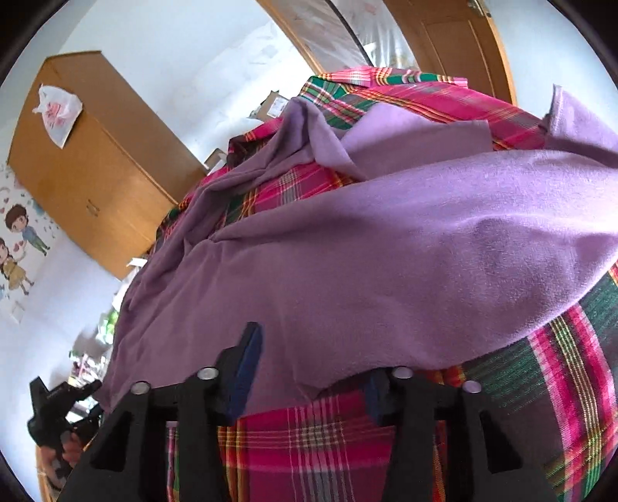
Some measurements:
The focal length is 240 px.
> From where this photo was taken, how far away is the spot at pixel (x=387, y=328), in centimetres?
11.0
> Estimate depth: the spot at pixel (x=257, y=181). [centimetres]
34.2
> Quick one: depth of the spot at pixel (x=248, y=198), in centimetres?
34.0
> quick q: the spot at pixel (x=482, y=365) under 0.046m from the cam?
No
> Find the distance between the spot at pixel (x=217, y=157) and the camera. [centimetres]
135.9
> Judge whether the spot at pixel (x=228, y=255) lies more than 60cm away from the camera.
No
